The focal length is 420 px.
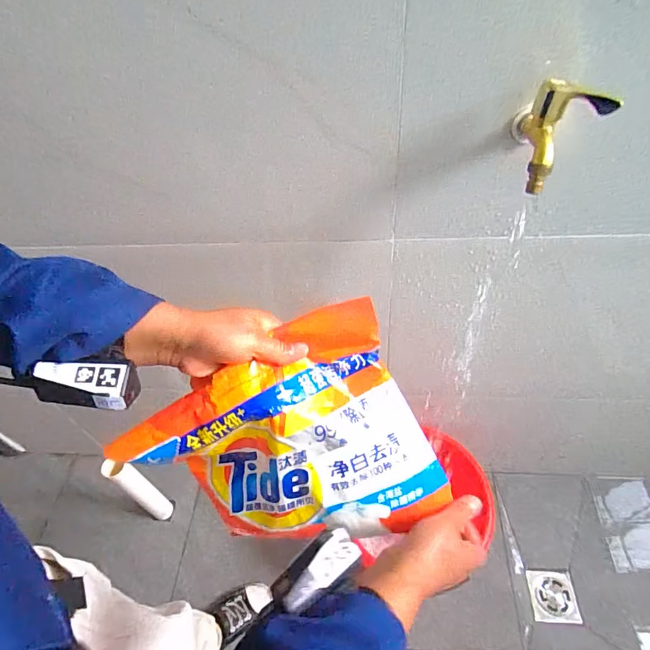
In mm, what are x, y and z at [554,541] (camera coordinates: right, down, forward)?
(566, 534, 1029)

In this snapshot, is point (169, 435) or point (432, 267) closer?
point (169, 435)

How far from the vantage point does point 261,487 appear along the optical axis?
0.408 metres

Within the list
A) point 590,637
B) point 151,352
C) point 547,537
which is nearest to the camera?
point 151,352

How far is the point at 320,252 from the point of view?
603 millimetres

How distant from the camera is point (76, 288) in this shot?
1.020 feet

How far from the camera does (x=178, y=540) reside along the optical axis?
109.3cm

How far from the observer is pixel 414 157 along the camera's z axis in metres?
0.483

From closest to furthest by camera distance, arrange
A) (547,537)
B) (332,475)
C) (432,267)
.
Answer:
1. (332,475)
2. (432,267)
3. (547,537)

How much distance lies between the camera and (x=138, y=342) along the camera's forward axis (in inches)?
12.75

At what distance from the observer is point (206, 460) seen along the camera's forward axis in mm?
439

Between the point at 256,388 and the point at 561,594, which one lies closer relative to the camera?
the point at 256,388

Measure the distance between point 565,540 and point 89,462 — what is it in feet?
4.108

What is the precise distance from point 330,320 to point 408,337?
0.335 metres

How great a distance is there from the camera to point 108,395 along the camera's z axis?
296mm

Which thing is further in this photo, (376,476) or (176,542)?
(176,542)

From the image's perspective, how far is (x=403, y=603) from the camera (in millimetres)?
313

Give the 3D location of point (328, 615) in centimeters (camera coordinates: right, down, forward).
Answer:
(0.2, 20.1, 29.0)

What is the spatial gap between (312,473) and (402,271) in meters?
0.345

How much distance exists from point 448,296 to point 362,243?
6.31 inches

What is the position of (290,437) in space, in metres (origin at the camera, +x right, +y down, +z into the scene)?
(-0.029, 0.096, 0.357)

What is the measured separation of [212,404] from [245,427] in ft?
0.124

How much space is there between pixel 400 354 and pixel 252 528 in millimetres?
364
